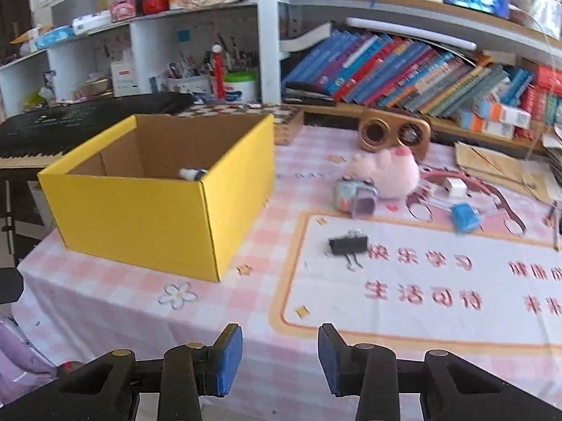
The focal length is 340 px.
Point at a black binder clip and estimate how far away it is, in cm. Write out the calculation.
Location: (348, 244)
Opposite edges: (345, 235), (358, 266)
Size in the image = √((358 - 345)² + (266 - 235)²) = 34 px
Physical size ≈ 3.9 cm
Distance = focal length × physical size / size in the image = 340 × 3.9 / 34 = 39.0 cm
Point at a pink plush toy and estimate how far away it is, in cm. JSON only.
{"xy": [383, 171], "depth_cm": 44.4}
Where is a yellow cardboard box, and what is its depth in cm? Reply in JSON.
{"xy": [146, 218], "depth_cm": 31.8}
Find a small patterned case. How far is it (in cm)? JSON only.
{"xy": [356, 198], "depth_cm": 42.5}
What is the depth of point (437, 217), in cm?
44.8
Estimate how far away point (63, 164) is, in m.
0.363
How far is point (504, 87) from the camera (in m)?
0.624
